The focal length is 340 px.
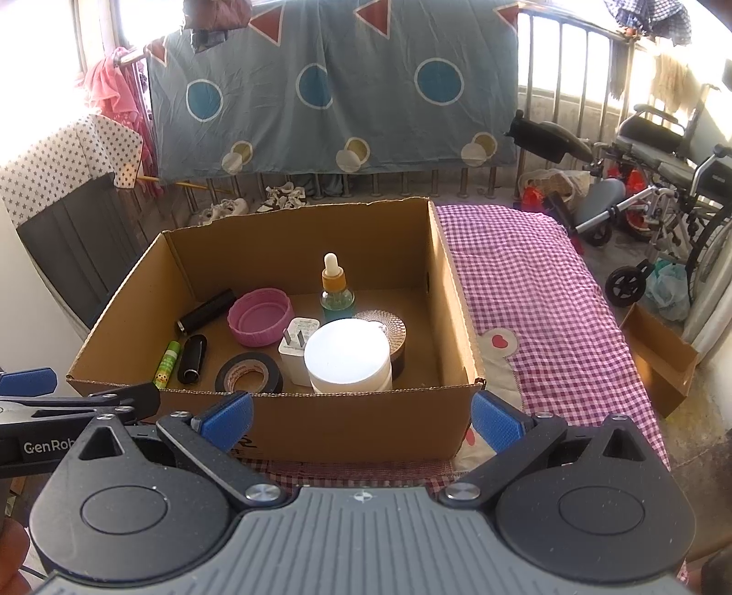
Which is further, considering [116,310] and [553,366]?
[553,366]

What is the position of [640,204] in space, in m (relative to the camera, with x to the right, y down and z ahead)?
(0.777, -0.303, 0.690)

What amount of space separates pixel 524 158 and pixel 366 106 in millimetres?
768

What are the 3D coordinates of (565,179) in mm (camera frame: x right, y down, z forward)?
(836, -551, 1160)

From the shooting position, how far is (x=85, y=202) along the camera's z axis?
80.3 centimetres

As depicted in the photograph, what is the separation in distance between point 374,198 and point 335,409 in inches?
57.93

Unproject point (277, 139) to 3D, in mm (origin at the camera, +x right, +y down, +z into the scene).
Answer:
(-381, -767, 1352)

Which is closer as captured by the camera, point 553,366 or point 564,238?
point 553,366

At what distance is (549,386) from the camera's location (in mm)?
275

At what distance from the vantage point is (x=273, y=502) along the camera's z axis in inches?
2.11

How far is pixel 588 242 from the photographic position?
117.9cm

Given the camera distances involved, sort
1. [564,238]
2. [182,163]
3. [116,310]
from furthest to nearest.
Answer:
[182,163]
[564,238]
[116,310]

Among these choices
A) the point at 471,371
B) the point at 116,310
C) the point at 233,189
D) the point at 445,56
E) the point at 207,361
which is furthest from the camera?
the point at 233,189

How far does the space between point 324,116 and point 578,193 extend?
1117 millimetres

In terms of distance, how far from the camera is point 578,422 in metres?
0.242

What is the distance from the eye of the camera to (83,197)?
786mm

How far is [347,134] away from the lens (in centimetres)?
133.1

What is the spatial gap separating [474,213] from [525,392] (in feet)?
1.003

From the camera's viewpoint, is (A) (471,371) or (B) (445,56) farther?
(B) (445,56)

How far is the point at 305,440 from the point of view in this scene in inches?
8.29

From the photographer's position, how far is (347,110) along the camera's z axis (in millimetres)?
1259

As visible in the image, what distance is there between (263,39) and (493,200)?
1.280 m

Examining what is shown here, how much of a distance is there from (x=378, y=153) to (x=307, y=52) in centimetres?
55.2
